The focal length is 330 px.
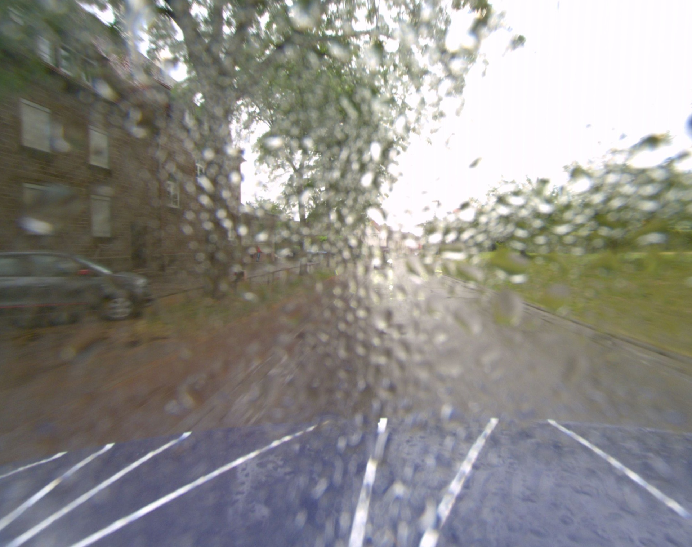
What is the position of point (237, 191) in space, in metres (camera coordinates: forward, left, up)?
(30.41, 9.40, 7.44)

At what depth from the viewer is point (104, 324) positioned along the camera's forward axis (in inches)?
303

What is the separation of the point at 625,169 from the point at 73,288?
15601 mm

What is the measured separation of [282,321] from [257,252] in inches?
1108

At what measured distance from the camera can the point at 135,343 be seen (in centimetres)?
649

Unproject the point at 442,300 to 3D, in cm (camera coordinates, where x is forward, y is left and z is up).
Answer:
(1051, -325, -87)

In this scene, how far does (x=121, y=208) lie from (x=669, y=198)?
905 inches

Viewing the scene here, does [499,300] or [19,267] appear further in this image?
[499,300]

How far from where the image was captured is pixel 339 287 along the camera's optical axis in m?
15.3

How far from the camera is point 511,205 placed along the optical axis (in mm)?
18512

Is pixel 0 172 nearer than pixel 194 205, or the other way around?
pixel 0 172

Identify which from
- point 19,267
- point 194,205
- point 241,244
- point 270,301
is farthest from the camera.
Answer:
point 241,244

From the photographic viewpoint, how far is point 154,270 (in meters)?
20.1

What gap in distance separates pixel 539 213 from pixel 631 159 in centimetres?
849

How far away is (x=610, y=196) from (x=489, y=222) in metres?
9.00

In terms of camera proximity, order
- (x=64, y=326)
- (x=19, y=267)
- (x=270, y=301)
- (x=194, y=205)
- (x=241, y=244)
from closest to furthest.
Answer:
1. (x=19, y=267)
2. (x=64, y=326)
3. (x=270, y=301)
4. (x=194, y=205)
5. (x=241, y=244)

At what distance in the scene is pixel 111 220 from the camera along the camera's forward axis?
56.7 ft

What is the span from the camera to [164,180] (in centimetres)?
2079

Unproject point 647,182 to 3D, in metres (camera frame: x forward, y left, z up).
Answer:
(10.28, -10.74, 3.20)

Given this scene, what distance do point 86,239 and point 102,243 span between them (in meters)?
0.84

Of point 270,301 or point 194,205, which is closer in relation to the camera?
point 270,301

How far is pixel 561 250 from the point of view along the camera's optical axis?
2411cm

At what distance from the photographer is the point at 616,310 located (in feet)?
23.9
